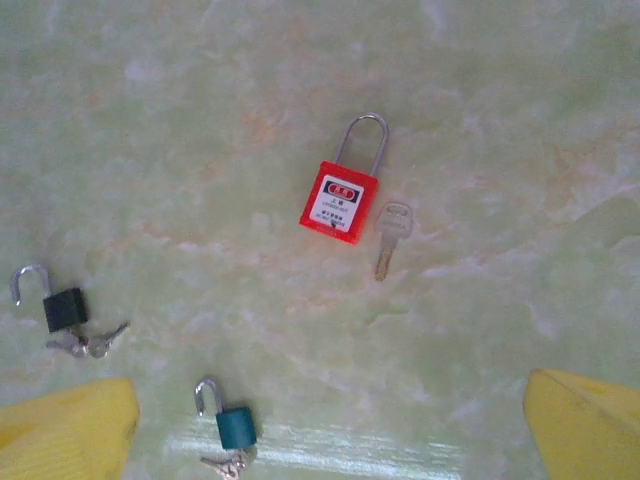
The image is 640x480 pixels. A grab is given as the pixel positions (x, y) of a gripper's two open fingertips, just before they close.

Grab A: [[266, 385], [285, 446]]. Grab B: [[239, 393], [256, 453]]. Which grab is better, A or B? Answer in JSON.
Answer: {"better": "B", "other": "misses"}

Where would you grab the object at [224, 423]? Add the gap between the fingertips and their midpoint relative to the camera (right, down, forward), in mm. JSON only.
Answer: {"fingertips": [[208, 431], [268, 418]], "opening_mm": 46, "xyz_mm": [-59, 128, 270]}

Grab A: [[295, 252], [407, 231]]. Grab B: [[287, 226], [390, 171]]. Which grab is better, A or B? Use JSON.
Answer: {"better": "B", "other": "slips"}

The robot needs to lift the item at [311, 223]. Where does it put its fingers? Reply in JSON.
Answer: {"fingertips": [[301, 190], [384, 221]]}

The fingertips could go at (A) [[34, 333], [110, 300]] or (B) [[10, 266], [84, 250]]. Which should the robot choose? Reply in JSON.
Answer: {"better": "A", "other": "misses"}

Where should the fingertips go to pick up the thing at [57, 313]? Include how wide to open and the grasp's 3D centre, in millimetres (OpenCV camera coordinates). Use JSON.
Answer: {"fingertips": [[44, 328], [100, 310]], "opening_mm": 53, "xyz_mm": [-196, 62, 301]}

